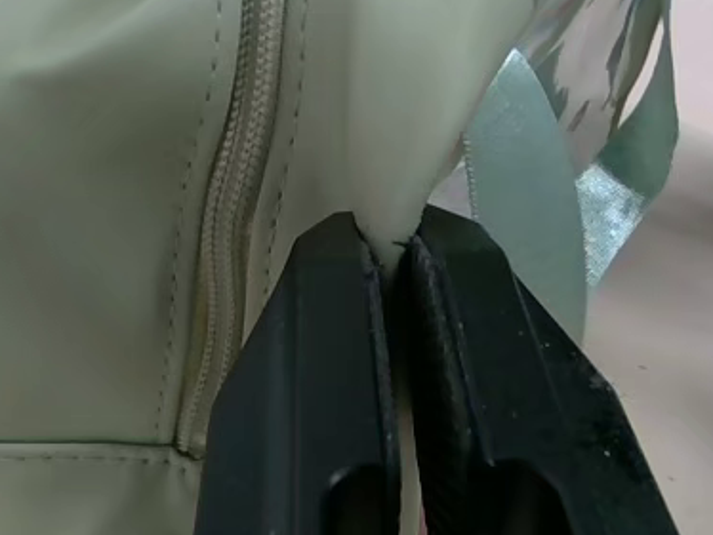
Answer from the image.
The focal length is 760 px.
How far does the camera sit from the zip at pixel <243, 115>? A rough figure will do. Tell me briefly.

Looking through the camera, the zip at pixel <243, 115> is about 4 inches away.

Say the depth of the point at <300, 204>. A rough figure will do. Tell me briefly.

Measured from the camera, the point at <300, 204> is 4 inches away.

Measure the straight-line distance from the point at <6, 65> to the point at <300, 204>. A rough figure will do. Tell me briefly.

The distance from the point at <6, 65> to the point at <300, 204> is 2 inches.

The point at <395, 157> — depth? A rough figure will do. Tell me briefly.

From where the picture was taken, the point at <395, 157> is about 4 inches away.

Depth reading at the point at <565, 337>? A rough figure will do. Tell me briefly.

In camera coordinates, the point at <565, 337> has a depth of 3 inches.

